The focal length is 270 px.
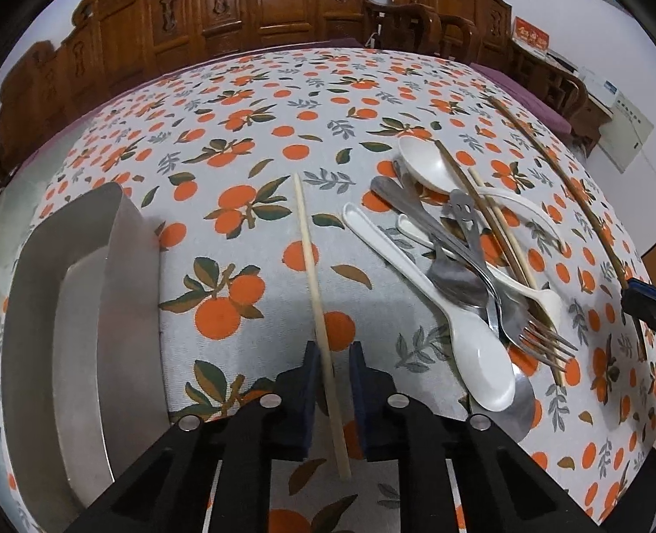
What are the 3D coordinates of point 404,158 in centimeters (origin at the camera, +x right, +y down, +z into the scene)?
(5.3, -7.6, 17.0)

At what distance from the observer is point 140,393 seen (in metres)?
0.09

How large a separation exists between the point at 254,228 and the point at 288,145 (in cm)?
9.4

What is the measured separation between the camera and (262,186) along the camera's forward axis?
0.608ft

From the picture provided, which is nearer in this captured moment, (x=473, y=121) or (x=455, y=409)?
(x=455, y=409)

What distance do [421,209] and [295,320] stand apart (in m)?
0.11

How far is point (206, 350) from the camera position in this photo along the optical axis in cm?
12.6

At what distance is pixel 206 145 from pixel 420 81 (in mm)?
327

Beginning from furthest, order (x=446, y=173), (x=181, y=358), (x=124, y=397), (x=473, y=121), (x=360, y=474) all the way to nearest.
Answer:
(x=473, y=121)
(x=446, y=173)
(x=181, y=358)
(x=360, y=474)
(x=124, y=397)

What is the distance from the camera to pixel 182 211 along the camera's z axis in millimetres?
174

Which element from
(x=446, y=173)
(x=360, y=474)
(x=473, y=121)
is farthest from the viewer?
(x=473, y=121)

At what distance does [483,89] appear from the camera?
14.12 inches

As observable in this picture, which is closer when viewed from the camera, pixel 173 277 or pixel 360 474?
pixel 360 474

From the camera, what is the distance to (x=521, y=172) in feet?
0.71

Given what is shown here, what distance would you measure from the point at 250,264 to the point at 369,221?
0.08m

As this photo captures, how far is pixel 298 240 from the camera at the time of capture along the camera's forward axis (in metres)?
0.16

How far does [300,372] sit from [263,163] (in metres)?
0.17

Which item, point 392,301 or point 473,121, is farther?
point 473,121

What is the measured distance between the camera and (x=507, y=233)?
0.557ft

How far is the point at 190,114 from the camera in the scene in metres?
0.26

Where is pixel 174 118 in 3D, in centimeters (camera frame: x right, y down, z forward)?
(-19.2, -18.8, 25.7)

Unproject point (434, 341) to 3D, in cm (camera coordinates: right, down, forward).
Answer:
(5.7, 4.0, 13.1)

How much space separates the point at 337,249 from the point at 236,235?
0.06 metres
